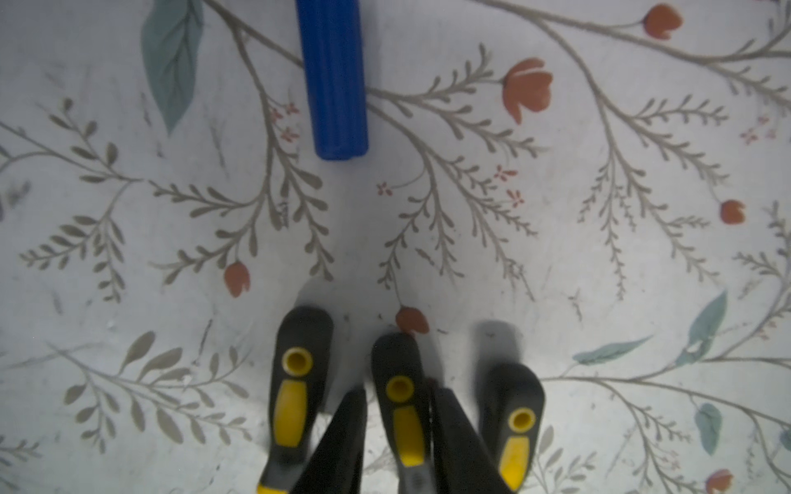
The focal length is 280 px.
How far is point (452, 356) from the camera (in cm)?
9.4
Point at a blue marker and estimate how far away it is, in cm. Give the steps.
Pixel: (335, 76)
Endpoints: (306, 81), (364, 76)
Size in the image = sqrt((364 - 306)**2 + (81 - 76)**2) = 58 px
Real size ~ 1.4 cm
Distance = focal length * real size / size in the image = 280 * 1.4 / 58 = 6.8 cm
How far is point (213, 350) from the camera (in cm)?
8.9
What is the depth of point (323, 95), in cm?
6.5
